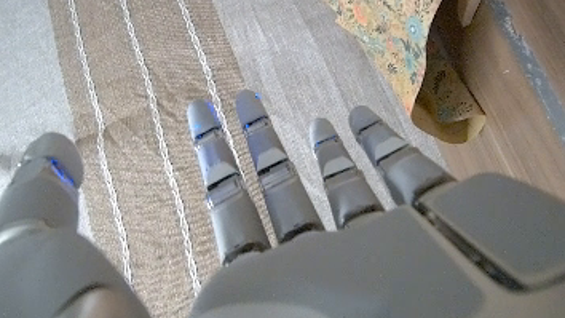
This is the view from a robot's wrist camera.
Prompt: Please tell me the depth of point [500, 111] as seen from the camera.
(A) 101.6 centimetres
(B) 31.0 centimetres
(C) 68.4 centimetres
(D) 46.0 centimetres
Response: B

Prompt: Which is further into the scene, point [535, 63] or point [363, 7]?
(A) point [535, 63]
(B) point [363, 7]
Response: B

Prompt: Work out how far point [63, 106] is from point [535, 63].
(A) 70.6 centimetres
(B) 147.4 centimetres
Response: A

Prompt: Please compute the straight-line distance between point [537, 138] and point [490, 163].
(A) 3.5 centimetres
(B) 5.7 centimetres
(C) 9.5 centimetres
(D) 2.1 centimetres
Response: C

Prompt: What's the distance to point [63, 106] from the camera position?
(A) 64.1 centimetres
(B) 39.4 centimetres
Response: A

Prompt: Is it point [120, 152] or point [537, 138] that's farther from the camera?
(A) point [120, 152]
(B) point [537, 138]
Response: A

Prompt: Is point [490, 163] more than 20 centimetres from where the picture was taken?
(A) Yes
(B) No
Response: A

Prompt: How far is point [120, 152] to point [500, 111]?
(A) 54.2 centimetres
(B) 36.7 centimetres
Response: A

